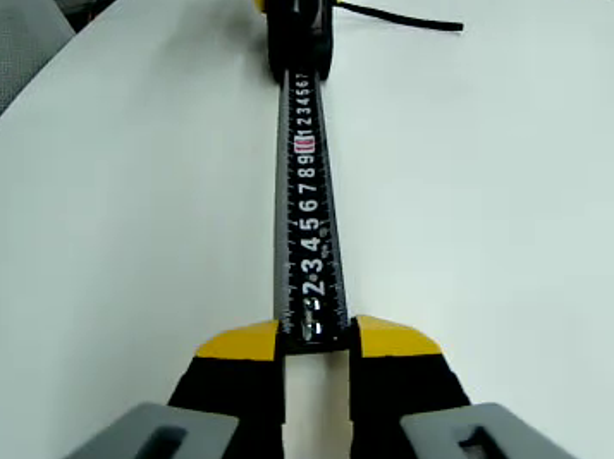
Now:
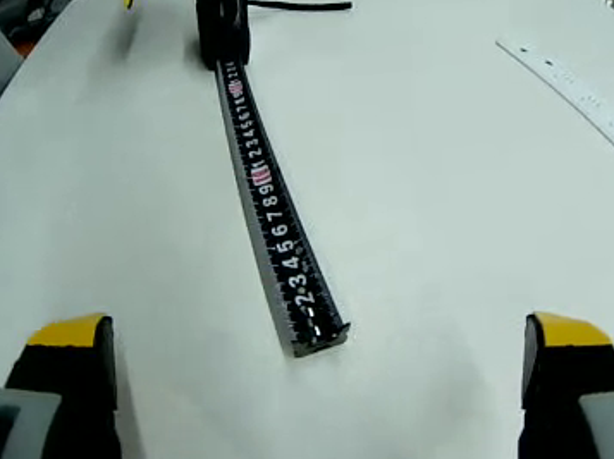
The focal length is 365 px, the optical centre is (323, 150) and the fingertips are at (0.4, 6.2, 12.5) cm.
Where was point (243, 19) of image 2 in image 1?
[325, 21]
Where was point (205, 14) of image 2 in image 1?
[275, 3]
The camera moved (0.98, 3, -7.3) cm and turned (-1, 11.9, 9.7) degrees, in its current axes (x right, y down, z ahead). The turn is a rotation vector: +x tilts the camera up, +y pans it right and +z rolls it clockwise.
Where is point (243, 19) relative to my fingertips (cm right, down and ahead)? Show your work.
Match in image 1: (325, 21)
Lens distortion: too large to triangulate
Estimated depth ≈ 29.2 cm
Right of the camera ≈ -6.8 cm
Down from the camera ≈ -11.2 cm
Offset = (right, down, depth) − fingertips = (-6.8, -11.2, 29.2) − (0.4, 6.2, 12.5) = (-7.2, -17.4, 16.7) cm
Would closing now pinch that exact spot? no
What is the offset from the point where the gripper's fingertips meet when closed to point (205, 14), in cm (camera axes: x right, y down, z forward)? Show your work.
Match in image 1: (275, 3)
Lens distortion: too large to triangulate
Estimated depth ≈ 28.3 cm
Right of the camera ≈ -10.0 cm
Down from the camera ≈ -11.6 cm
Offset = (right, down, depth) − fingertips = (-10.0, -11.6, 28.3) − (0.4, 6.2, 12.5) = (-10.4, -17.8, 15.8) cm
Would closing now pinch that exact spot? no
